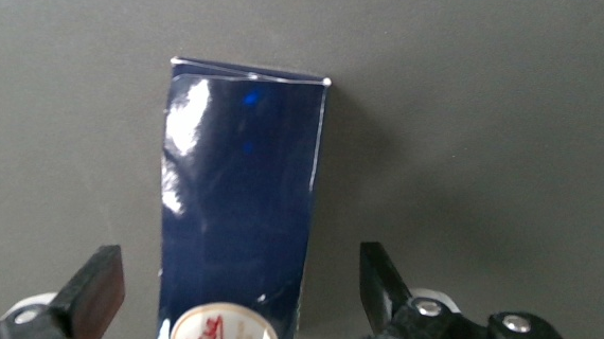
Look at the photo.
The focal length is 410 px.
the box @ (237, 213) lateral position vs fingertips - 0.2 cm to the right
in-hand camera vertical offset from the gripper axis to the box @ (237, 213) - 2.5 cm up
